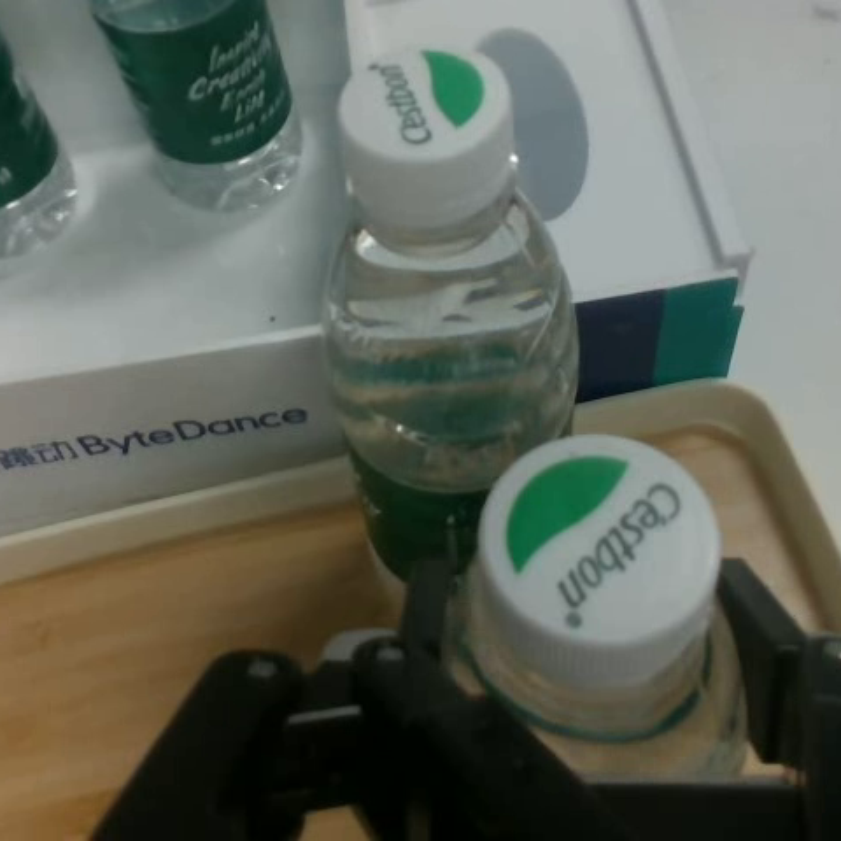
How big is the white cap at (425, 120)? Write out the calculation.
Actual size: about 3.2 cm
Edge pixels: (425, 51), (425, 228)
Apparent size = 228 - 51 = 177 px
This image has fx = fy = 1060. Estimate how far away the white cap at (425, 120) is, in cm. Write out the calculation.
Distance from the camera = focal length * actual size / apparent size = 1060 * 3.2 / 177 = 19.2 cm
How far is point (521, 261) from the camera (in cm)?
21.9
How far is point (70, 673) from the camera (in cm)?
34.4
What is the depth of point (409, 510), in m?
0.270
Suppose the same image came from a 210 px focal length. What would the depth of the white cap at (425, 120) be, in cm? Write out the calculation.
Distance from the camera = focal length * actual size / apparent size = 210 * 3.2 / 177 = 3.8 cm
